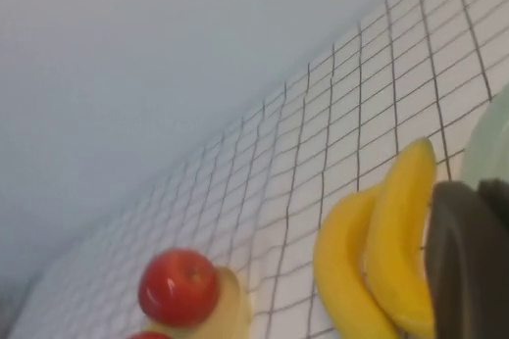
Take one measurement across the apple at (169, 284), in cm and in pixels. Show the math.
Actual size ≈ 7.9 cm
Endpoints: (142, 275), (216, 300)
Apparent size = √((216 − 142)² + (300 − 275)²) = 78 px
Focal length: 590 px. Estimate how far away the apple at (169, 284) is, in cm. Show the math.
Distance from the camera = focal length × actual size / apparent size = 590 × 7.9 / 78 = 59.8 cm
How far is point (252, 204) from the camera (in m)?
0.746
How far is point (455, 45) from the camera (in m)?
0.624
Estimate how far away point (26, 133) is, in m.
0.978
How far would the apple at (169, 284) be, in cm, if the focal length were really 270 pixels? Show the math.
Distance from the camera = focal length × actual size / apparent size = 270 × 7.9 / 78 = 27.3 cm
